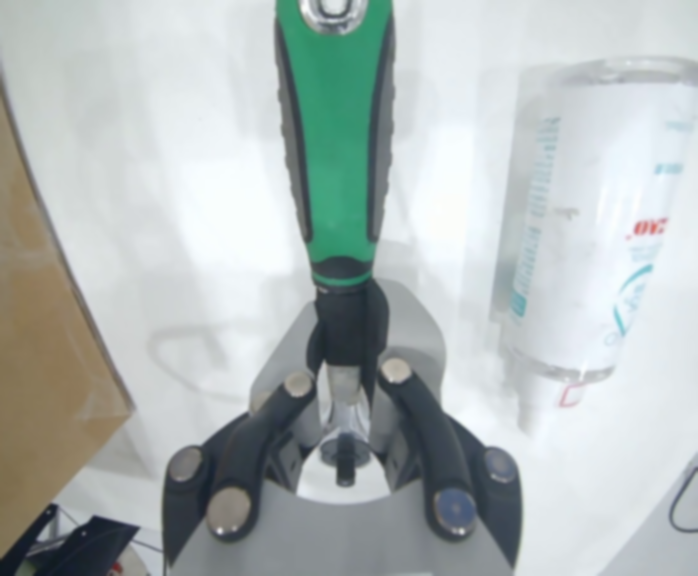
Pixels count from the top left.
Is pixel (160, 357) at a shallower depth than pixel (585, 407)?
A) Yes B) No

B

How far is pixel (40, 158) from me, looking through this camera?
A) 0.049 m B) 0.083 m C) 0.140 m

C

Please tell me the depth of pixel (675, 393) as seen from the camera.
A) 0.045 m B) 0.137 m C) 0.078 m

B

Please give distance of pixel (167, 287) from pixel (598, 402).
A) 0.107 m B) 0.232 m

B

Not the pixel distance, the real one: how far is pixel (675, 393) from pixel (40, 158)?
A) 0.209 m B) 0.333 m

B

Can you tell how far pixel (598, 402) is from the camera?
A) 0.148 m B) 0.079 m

A

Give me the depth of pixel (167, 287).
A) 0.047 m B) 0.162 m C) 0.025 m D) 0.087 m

B

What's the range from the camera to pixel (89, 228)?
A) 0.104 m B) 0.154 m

B

